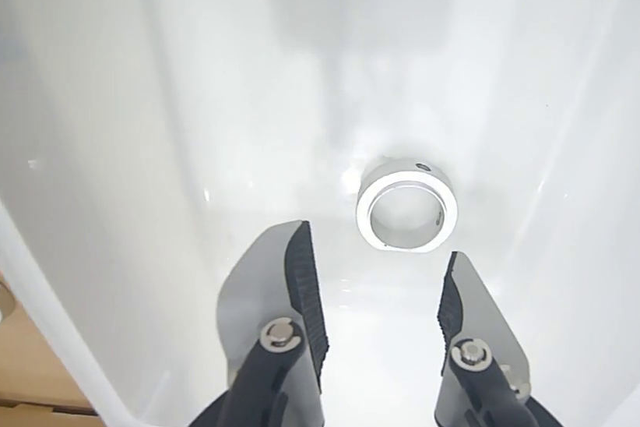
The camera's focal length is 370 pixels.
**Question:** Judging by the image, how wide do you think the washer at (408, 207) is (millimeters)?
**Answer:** 47

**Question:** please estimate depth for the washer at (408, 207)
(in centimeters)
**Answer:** 18.7

